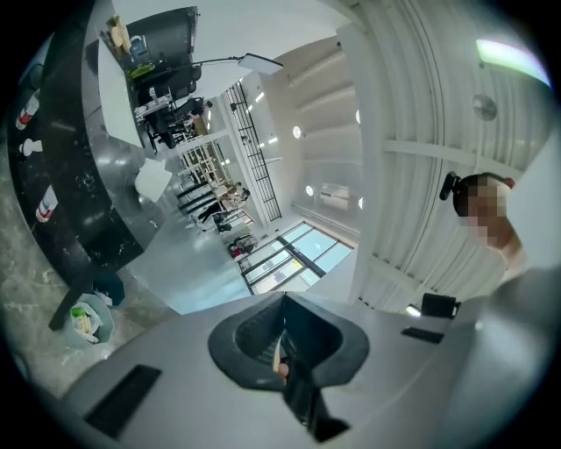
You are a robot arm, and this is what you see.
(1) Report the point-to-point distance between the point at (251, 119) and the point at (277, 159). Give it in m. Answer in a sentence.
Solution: A straight line from the point at (251, 119) to the point at (277, 159) would be 2.44 m long.
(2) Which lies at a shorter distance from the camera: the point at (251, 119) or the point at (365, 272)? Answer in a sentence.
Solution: Depth-wise, of the point at (251, 119) and the point at (365, 272), the nearer is the point at (365, 272).
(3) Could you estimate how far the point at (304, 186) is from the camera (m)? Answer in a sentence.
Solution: By my estimate, the point at (304, 186) is 7.61 m from the camera.
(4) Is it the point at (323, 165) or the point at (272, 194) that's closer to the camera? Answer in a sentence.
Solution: Comparing the point at (323, 165) and the point at (272, 194), the smaller distance from the camera belongs to the point at (323, 165).
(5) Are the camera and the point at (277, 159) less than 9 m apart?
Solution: Yes
